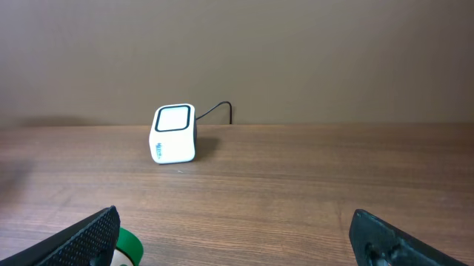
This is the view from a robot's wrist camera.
- Set the gripper width for the white rounded-square barcode scanner at [173, 133]: how wide is it?
- about 9.3cm
- how far away is the white rounded-square barcode scanner at [173, 133] from the camera in this shot
- about 48.2cm
